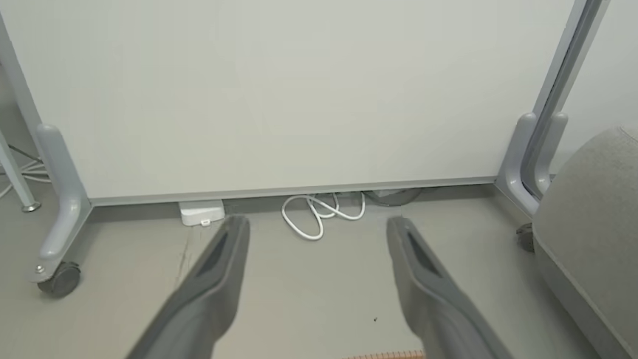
1. Would the spot at (x=416, y=4) be more than 790 millimeters from the camera in this shot?
No.
2. Order the spot at (x=596, y=337) and the spot at (x=280, y=145) by distance to the camera: which is closest?
Looks like the spot at (x=596, y=337).
3. Guess how far the spot at (x=99, y=12) is from the lens. Report lengths in mm.
It's 562 millimeters away.
4. Along the viewing direction, how far away is the spot at (x=91, y=276)? Report lengths in mm.
The camera is 663 millimeters from the spot at (x=91, y=276).
5. How far off is the spot at (x=337, y=276) from whoever took this picture? Report lengths in mm.
The depth is 678 millimeters.
6. How far away from the viewer does the spot at (x=542, y=24) sit? Report lengths in mm.
662 millimeters, roughly.
